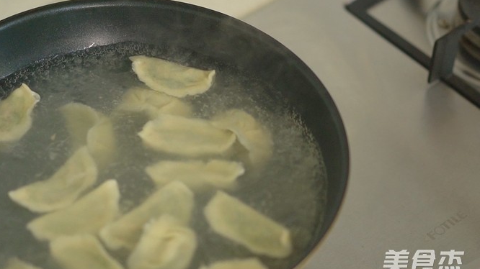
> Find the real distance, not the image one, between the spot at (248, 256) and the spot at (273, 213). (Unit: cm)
4.5
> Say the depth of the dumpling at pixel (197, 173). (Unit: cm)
81.2
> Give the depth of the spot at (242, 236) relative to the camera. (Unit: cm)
77.4
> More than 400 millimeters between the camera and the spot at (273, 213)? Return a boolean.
True
